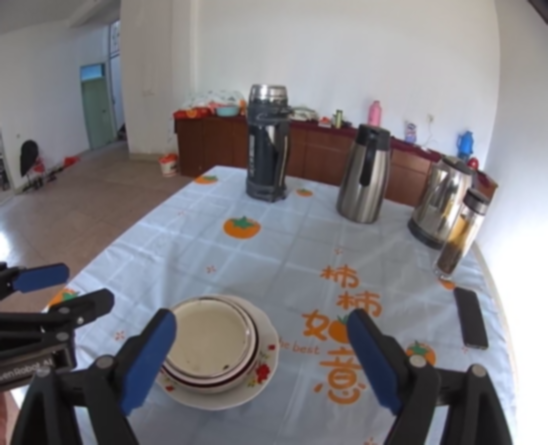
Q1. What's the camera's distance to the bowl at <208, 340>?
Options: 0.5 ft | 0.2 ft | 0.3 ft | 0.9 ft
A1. 0.9 ft

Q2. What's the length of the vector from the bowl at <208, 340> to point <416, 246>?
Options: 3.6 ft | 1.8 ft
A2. 1.8 ft

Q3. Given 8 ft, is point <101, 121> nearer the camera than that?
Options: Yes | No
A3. No

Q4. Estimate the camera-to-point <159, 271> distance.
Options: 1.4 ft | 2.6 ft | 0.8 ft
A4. 1.4 ft

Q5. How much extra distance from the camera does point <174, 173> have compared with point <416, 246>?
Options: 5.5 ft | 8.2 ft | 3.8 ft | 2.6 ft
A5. 8.2 ft

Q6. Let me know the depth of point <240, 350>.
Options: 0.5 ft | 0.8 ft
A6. 0.8 ft

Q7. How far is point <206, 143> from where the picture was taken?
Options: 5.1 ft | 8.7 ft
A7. 8.7 ft

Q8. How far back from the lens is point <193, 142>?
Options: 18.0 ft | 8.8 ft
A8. 8.8 ft

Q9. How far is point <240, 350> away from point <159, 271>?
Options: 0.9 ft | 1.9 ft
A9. 0.9 ft

